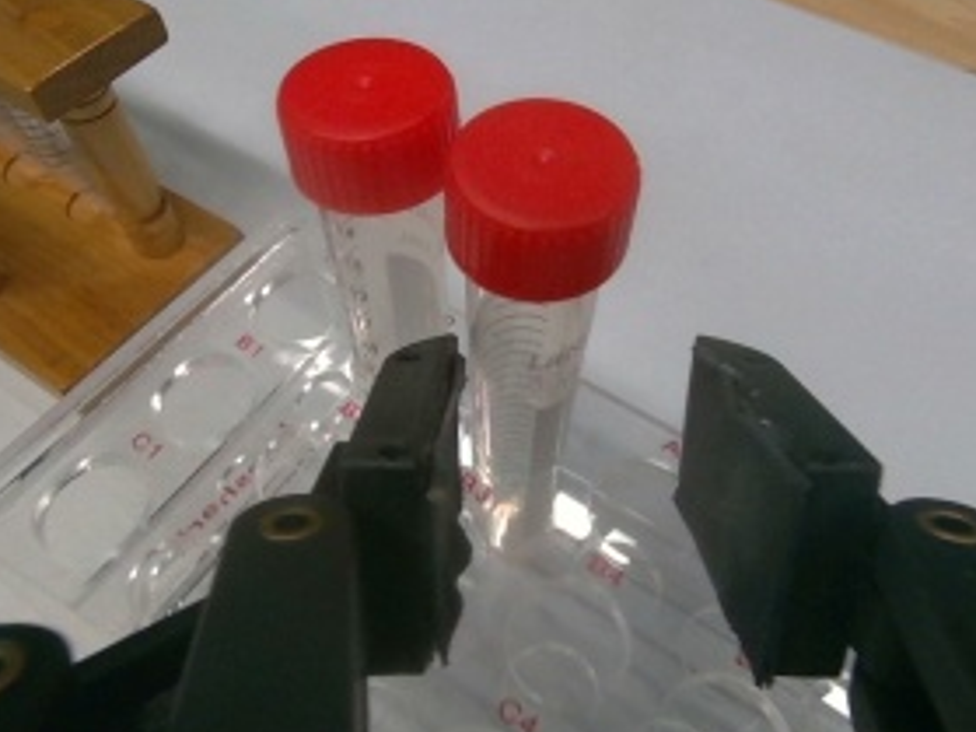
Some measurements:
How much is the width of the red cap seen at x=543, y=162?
1.9 cm
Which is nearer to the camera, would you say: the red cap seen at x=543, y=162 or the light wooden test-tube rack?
the red cap
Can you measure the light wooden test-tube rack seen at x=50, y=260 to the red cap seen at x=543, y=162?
19.4 cm
